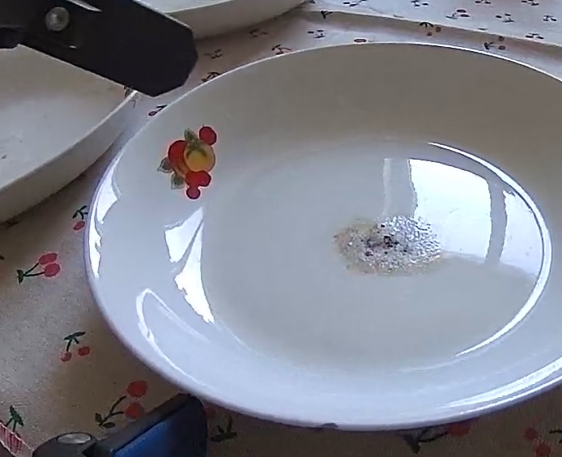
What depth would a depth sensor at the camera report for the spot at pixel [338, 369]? 16.2 centimeters
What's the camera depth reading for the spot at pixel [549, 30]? 32.9 centimeters
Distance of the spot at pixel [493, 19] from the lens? 34.8 centimeters
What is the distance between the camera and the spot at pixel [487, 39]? 31.7 centimeters
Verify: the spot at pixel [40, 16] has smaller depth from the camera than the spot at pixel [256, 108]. Yes
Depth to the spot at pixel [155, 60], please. 13.5 centimeters
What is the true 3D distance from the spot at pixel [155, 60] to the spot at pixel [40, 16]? 3.3 centimeters
